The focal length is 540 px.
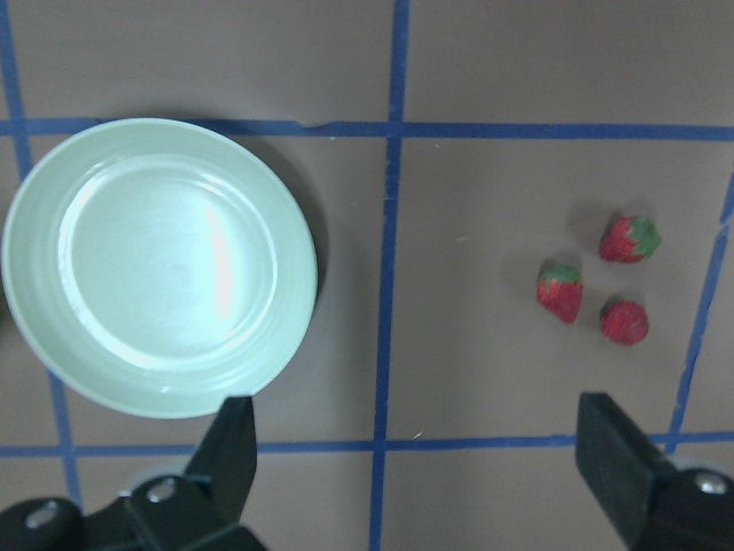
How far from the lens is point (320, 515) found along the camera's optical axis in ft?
1.459

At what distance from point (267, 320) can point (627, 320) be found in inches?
9.92

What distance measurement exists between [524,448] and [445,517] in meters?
0.091

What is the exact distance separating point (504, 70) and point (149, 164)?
232mm

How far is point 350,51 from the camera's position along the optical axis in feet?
1.090

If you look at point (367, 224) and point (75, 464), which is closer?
point (367, 224)

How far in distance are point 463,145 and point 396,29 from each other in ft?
0.273

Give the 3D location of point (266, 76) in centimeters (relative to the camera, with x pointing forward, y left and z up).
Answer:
(33.4, 6.8, 12.3)

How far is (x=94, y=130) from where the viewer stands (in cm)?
31.4

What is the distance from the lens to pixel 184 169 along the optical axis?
0.341 m

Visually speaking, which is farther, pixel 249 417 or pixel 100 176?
pixel 100 176

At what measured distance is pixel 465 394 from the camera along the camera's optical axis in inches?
16.32

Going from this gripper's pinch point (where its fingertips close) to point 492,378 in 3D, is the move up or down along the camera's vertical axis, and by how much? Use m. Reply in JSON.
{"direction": "down", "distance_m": 0.041}

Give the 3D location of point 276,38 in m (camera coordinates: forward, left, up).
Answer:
(0.328, 0.061, 0.144)

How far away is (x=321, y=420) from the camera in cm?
41.5

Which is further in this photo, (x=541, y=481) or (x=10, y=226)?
(x=541, y=481)

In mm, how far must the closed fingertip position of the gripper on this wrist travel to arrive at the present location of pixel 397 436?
279

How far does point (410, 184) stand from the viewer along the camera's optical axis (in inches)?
14.18

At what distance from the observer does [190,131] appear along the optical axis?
31.9cm

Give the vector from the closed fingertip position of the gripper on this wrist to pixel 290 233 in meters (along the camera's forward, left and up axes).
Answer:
(0.190, 0.067, 0.065)

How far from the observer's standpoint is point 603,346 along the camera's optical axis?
16.05 inches

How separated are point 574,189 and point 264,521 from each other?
356 millimetres

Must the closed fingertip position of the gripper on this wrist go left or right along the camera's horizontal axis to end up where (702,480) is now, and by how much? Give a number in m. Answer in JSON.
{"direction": "right", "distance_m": 0.048}

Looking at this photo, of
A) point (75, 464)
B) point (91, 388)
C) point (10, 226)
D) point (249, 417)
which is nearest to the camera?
point (249, 417)

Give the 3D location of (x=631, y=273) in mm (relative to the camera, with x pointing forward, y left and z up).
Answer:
(390, -185, 0)

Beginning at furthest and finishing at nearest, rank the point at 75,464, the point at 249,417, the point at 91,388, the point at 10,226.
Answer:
the point at 75,464, the point at 91,388, the point at 10,226, the point at 249,417

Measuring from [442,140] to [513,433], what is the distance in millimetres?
237
